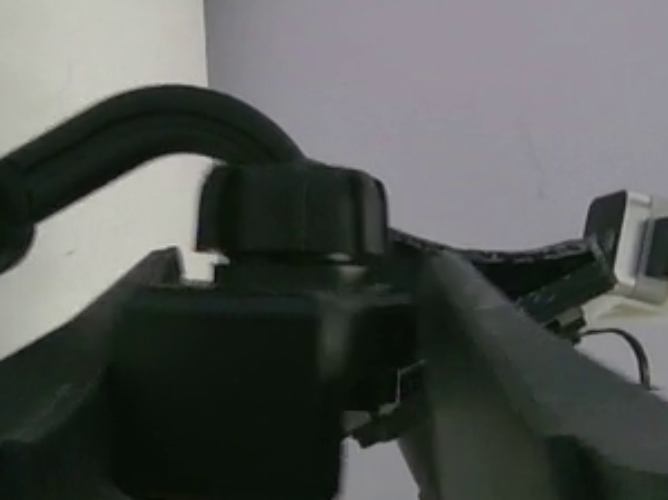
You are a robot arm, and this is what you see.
Prompt: Range to pixel (59,177) in cm? No need to be exact.
Response: The distance from the camera to pixel (59,177) is 12 cm.

Prompt: Range to the knob at (293,208) in cm? No need to be exact.
Response: The distance from the camera to the knob at (293,208) is 11 cm.

Prompt: Range to pixel (550,25) in cm? No need to be exact.
Response: The distance from the camera to pixel (550,25) is 80 cm.

